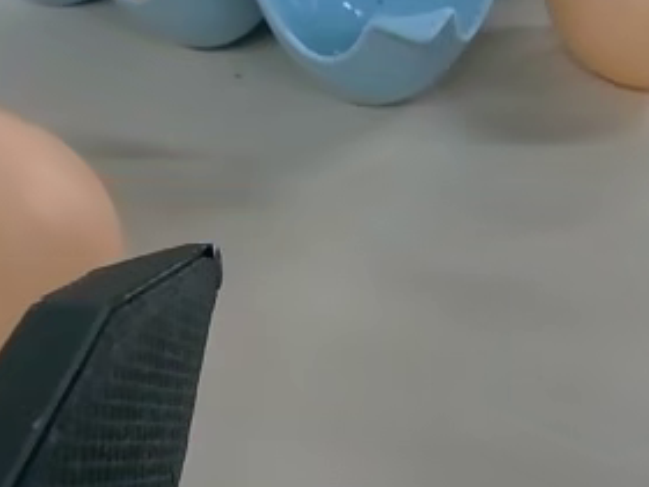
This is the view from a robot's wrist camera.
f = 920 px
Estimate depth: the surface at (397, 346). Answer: Maybe 14.6 centimeters.
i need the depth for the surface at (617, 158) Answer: The surface at (617, 158) sits about 18.3 centimeters away.
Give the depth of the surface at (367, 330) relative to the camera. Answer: Roughly 15.0 centimeters.
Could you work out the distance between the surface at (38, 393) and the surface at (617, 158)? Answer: Close to 14.1 centimeters.
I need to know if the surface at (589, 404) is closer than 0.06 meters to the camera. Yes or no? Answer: no
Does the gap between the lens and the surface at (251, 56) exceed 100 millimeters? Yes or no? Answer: yes
